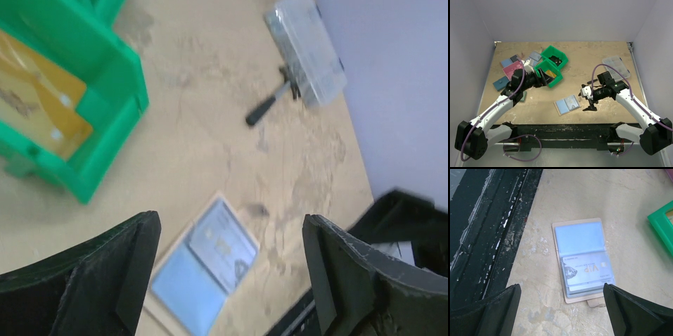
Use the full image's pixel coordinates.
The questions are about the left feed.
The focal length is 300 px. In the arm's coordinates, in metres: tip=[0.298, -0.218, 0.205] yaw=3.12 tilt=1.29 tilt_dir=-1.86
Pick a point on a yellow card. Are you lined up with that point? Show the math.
Yellow card: at (15, 93)
Going straight down, the gripper lands at: (95, 244)
Gap right in the picture ≈ -0.090 m
Gap up in the picture ≈ 0.115 m
Picture right, in the arm's axes = (cos(yaw), sin(yaw)) = (cos(3.12), sin(3.12)) = (-1.000, 0.022)
Picture up, in the arm's axes = (-sin(yaw), cos(yaw)) = (-0.022, -1.000)
Move = gap right · picture right + gap up · picture up = -0.090 · (-1.000, 0.022) + 0.115 · (-0.022, -1.000) = (0.087, -0.117) m
New position = tip + move = (0.298, -0.218) + (0.087, -0.117) = (0.385, -0.335) m
Length of the move = √(0.087² + (-0.117)²) = 0.146 m
Lined up (within 0.02 m)? 0.146 ≥ 0.02, so no
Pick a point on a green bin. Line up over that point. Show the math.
Green bin: at (109, 104)
Going straight down, the gripper lands at: (95, 244)
Gap right in the picture ≈ -0.013 m (measured in the arm's xy plane; from this camera angle, the point appears right of the landing spot)
Gap up in the picture ≈ 0.139 m
Picture right, in the arm's axes = (cos(yaw), sin(yaw)) = (cos(3.12), sin(3.12)) = (-1.000, 0.022)
Picture up, in the arm's axes = (-sin(yaw), cos(yaw)) = (-0.022, -1.000)
Move = gap right · picture right + gap up · picture up = -0.013 · (-1.000, 0.022) + 0.139 · (-0.022, -1.000) = (0.010, -0.139) m
New position = tip + move = (0.298, -0.218) + (0.010, -0.139) = (0.308, -0.357) m
Length of the move = √(0.010² + (-0.139)²) = 0.139 m
Lined up already (within 0.02 m)? 0.139 ≥ 0.02, so no
